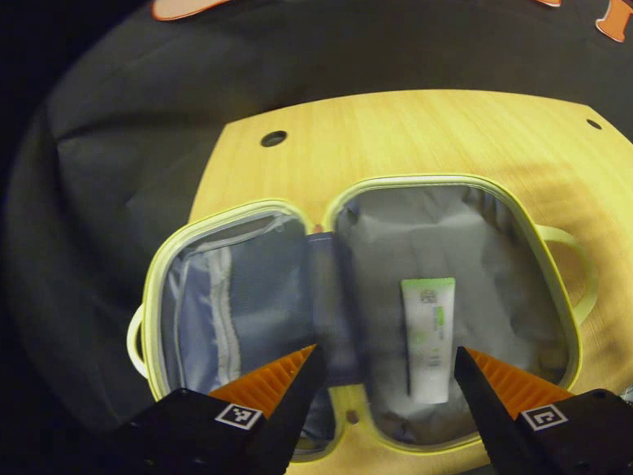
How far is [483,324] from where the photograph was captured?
0.712 feet

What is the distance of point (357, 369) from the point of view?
0.600 feet

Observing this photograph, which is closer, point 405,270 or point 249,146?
point 405,270

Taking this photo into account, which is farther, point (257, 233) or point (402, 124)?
point (402, 124)

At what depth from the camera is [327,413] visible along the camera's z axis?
182mm

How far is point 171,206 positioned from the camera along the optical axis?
2.224 ft

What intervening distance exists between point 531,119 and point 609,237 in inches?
13.45

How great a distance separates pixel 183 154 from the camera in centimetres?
60.6

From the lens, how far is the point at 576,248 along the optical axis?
0.220m

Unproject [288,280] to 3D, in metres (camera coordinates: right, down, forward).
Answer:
(-0.031, 0.049, 0.266)

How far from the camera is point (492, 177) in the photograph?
0.323 meters

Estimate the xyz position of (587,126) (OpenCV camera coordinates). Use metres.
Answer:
(0.625, -0.338, 0.311)

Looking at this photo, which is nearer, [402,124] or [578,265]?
[578,265]

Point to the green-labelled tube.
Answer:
(428, 336)

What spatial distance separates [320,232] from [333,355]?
0.136m

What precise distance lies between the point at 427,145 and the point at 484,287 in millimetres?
299

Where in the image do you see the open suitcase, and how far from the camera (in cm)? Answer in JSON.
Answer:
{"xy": [440, 188], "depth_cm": 28.0}

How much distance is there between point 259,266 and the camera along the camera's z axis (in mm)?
289

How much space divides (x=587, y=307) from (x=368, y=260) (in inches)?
11.81
